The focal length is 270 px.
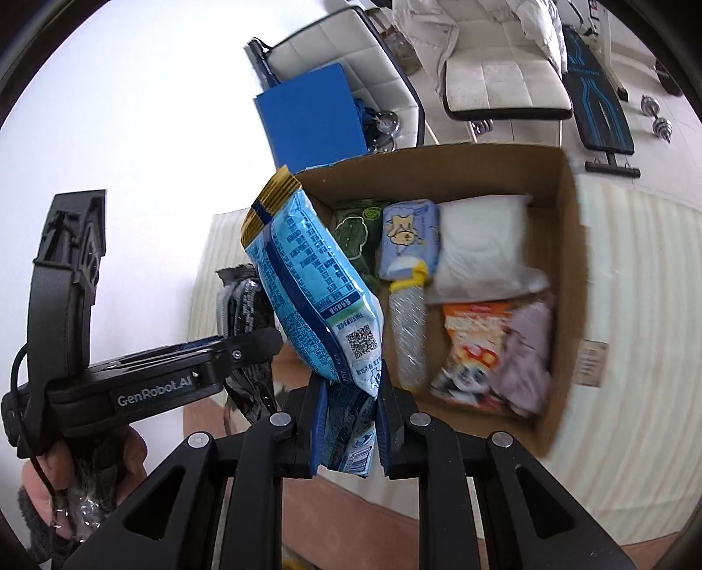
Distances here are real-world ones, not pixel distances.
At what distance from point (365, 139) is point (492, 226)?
0.685 meters

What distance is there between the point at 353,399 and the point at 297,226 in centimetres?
7.1

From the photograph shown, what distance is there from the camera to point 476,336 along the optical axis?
258 millimetres

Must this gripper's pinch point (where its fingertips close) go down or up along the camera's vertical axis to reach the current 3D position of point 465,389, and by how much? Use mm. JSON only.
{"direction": "down", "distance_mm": 59}

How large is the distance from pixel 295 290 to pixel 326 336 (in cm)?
2.1

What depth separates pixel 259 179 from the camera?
736 millimetres

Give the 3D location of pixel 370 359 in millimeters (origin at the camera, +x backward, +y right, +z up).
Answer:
(-102, 8, -24)

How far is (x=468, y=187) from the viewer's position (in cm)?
26.8

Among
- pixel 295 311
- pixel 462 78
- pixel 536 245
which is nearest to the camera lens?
pixel 295 311

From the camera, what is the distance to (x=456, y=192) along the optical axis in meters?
0.284

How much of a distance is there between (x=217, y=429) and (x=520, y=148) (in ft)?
2.447

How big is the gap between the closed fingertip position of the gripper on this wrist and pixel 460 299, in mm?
188

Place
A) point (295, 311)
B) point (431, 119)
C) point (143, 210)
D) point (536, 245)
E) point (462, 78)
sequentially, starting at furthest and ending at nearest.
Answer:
point (431, 119) → point (462, 78) → point (143, 210) → point (536, 245) → point (295, 311)

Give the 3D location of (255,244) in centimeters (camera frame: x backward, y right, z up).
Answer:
(-10.4, -3.8, 2.1)

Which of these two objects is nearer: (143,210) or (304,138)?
(143,210)

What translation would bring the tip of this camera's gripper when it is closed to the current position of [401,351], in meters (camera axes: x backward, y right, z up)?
(-0.172, 0.058, -0.026)

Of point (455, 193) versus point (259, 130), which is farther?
point (259, 130)

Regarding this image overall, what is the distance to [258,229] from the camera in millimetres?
104

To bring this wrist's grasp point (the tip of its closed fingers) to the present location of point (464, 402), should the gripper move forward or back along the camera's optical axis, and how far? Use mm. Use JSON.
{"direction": "forward", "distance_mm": 122}

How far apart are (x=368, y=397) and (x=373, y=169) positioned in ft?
0.869

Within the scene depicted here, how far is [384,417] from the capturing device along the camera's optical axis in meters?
0.086

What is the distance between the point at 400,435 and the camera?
3.03 inches

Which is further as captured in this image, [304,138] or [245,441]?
[304,138]

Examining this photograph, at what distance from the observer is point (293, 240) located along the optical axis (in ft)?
0.323

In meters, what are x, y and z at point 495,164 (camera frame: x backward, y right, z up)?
(-0.218, 0.144, 0.132)

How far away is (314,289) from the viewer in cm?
9.9
